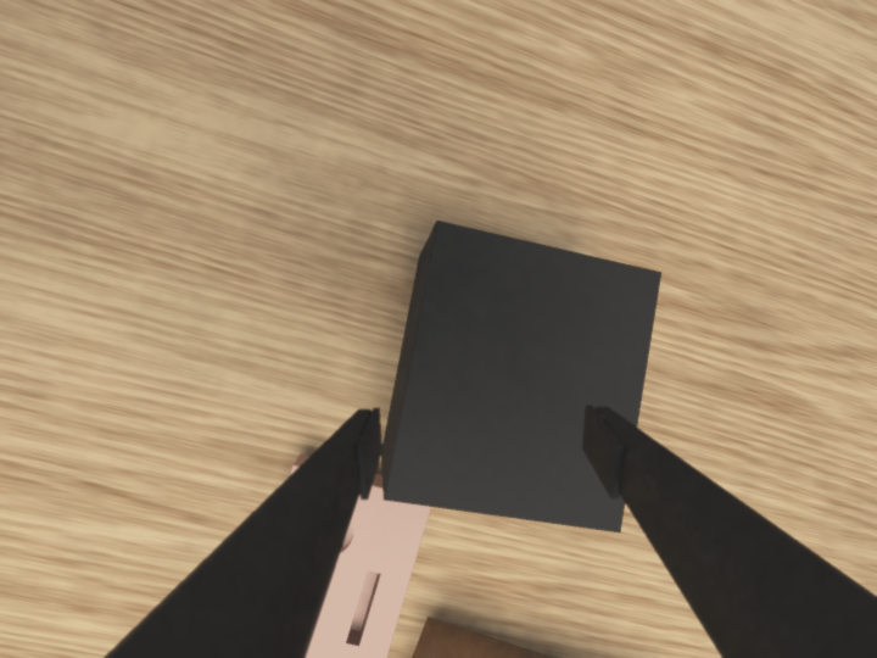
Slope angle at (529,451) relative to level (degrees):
0
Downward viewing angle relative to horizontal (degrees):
82
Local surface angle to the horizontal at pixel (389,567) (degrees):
0
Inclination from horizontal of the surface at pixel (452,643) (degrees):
90
